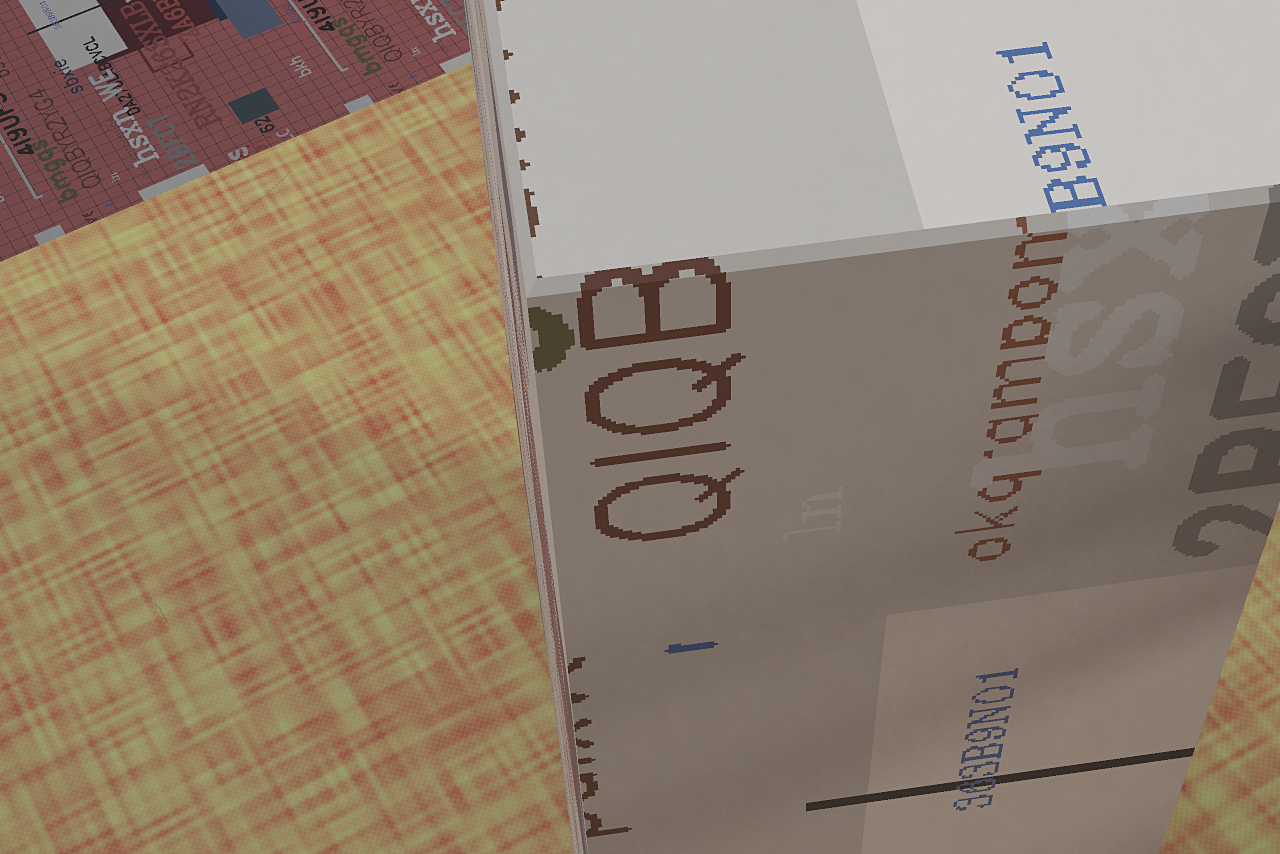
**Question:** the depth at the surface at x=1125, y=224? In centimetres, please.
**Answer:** Approximately 14.0 cm

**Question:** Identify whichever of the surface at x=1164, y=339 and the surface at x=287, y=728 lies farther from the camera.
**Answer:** The surface at x=287, y=728

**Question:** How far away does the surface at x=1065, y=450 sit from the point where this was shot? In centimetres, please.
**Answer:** Approximately 15.9 cm

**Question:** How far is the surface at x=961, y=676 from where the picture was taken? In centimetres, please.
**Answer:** Approximately 18.3 cm

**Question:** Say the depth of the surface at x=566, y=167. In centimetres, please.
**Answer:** Approximately 14.4 cm

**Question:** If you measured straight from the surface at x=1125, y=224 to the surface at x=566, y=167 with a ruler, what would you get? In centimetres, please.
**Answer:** Approximately 3.6 cm

